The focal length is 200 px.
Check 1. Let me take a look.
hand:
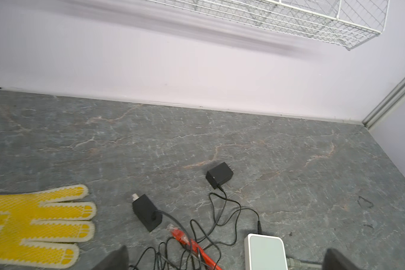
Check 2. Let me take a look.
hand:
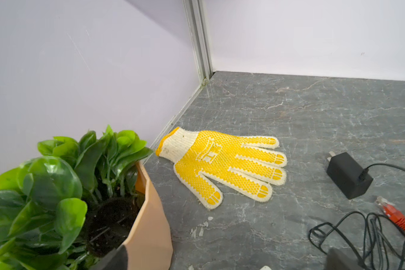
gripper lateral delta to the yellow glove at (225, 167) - right by 1.2 cm
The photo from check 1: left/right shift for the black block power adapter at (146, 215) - left by 11.9 cm
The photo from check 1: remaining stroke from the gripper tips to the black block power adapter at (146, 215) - 19.1 cm
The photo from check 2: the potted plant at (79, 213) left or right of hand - left
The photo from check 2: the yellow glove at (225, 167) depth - 34.0 cm
